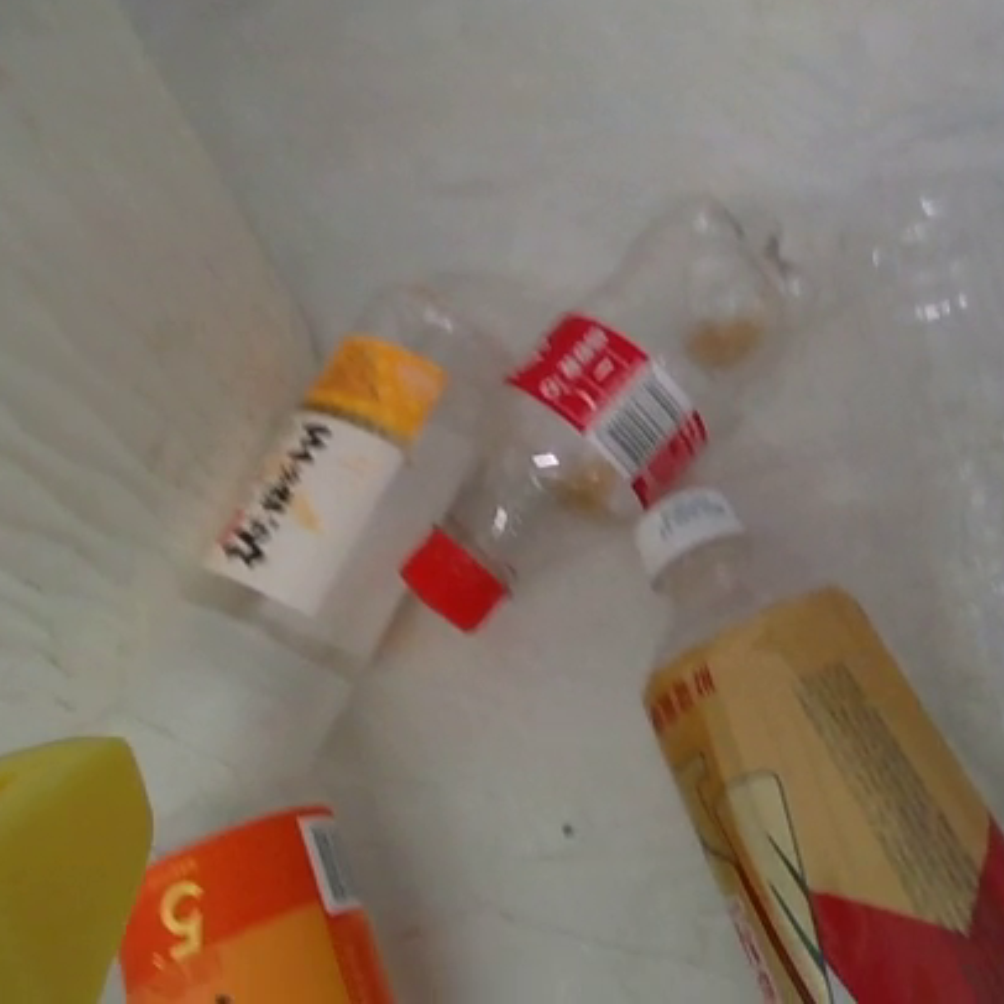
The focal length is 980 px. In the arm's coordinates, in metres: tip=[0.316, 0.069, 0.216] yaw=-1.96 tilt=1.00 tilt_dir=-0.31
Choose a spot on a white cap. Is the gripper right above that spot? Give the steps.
White cap: at (688, 520)
Going straight down, the gripper lands at: (712, 919)
Error right in the image ≈ 0.001 m
Error up in the image ≈ 0.097 m
Image right, in the arm's axes = (cos(yaw), sin(yaw)) = (cos(-1.96), sin(-1.96)) = (-0.379, -0.925)
Image up, in the arm's axes = (-sin(yaw), cos(yaw)) = (0.925, -0.379)
Move = error right × image right + error up × image up = 0.001 × (-0.379, -0.925) + 0.097 × (0.925, -0.379) = (0.089, -0.038) m
Target = tip + move = (0.316, 0.069) + (0.089, -0.038) = (0.405, 0.031) m
Length of the move = √(0.089² + (-0.038)²) = 0.097 m
Lined up (within 0.02 m)? 0.097 ≥ 0.02, so no
